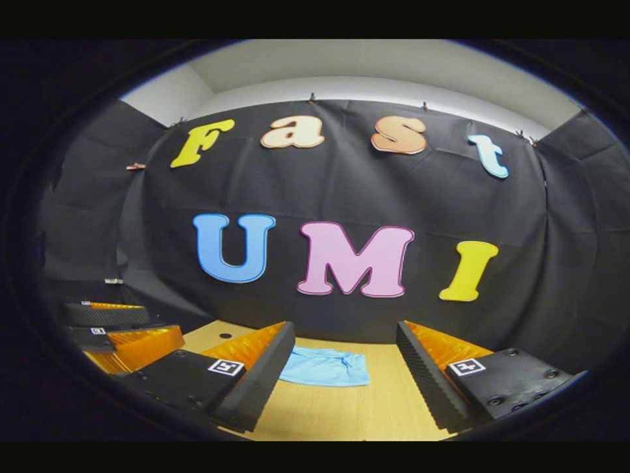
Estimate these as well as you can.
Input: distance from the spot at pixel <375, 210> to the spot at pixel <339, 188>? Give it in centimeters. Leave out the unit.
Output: 14
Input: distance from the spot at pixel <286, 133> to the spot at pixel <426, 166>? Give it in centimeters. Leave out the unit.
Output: 54
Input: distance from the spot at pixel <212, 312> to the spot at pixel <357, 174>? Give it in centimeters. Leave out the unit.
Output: 91
